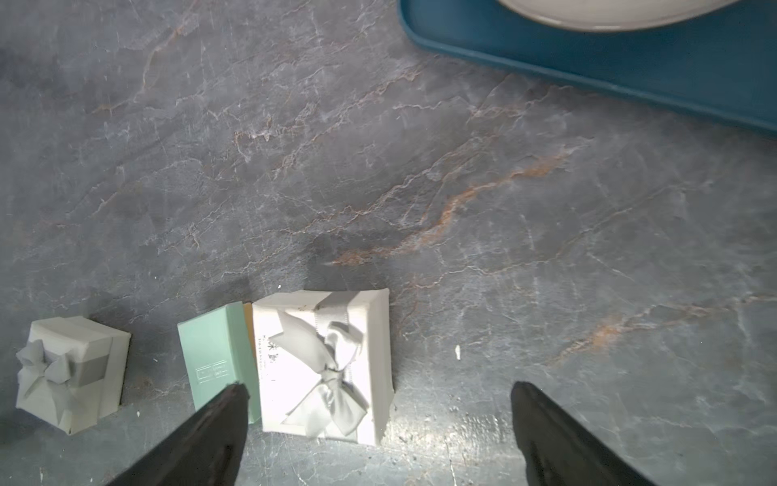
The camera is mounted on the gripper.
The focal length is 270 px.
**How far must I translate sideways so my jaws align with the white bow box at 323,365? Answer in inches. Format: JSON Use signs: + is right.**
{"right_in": -1.3}

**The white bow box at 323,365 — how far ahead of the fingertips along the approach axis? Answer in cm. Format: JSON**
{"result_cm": 4.2}

